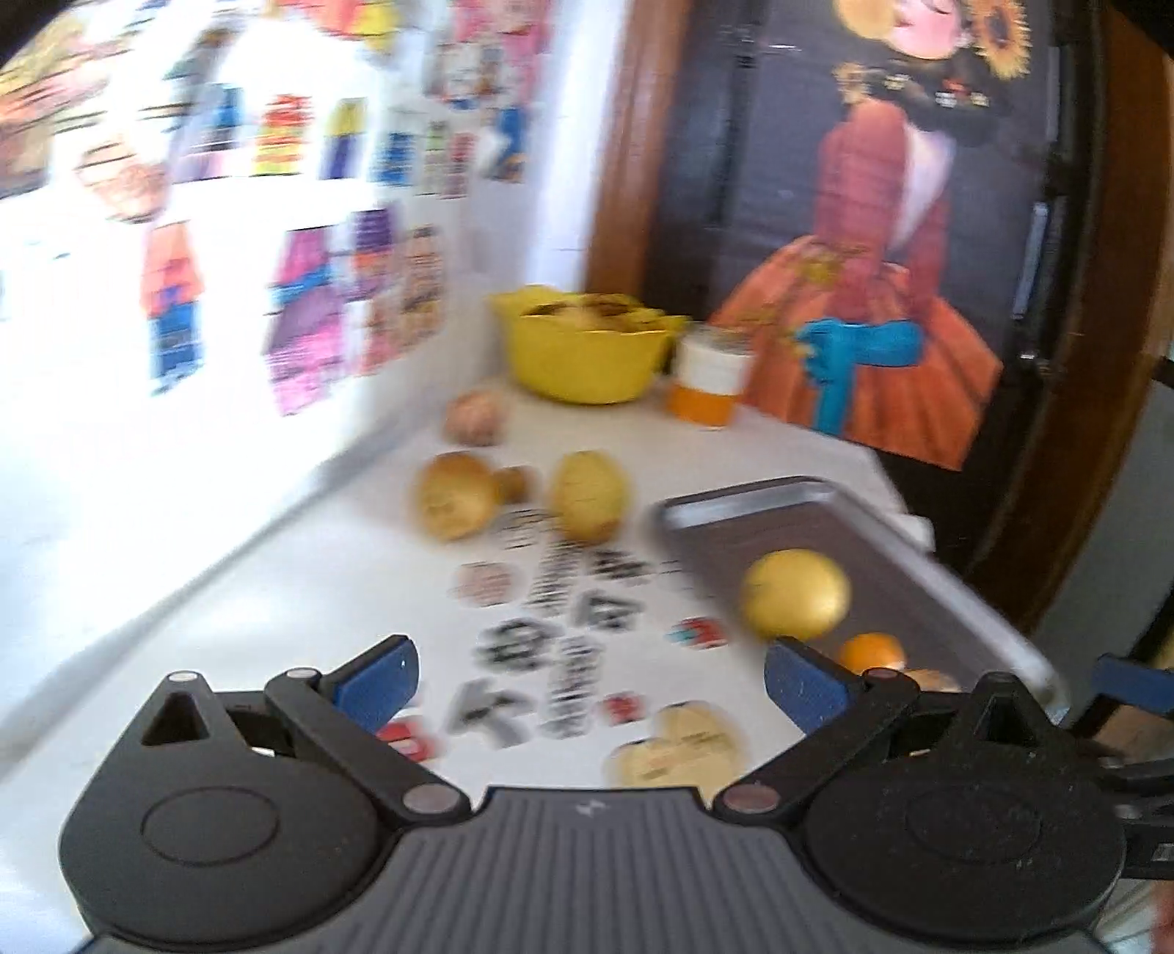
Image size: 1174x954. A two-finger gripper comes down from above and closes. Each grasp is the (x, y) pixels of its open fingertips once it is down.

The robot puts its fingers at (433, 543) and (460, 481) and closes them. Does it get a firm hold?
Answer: Yes

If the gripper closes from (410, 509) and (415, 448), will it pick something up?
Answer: No

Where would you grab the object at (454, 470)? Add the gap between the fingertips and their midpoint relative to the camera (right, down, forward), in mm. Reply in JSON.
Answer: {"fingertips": [[404, 524], [510, 495]], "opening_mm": 78, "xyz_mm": [-83, 0, 336]}

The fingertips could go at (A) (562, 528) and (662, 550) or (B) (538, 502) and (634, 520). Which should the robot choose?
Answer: B

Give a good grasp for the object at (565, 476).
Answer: [[534, 501], [638, 522]]

